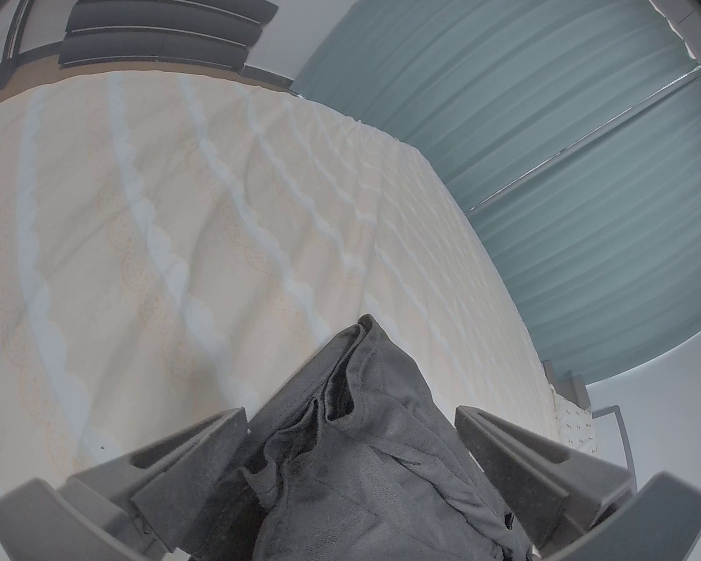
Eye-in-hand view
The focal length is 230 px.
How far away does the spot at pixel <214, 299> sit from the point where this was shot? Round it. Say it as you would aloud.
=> twelve centimetres
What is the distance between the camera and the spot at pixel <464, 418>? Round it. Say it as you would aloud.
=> eight centimetres
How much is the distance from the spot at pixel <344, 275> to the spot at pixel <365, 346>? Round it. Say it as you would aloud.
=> seven centimetres
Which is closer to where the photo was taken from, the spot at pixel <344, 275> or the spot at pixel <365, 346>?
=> the spot at pixel <365, 346>
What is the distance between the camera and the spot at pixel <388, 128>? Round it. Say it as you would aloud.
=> one hundred thirty-six centimetres
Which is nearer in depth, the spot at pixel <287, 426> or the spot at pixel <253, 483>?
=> the spot at pixel <253, 483>
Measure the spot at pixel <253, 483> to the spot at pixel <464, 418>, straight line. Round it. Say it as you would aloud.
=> ten centimetres
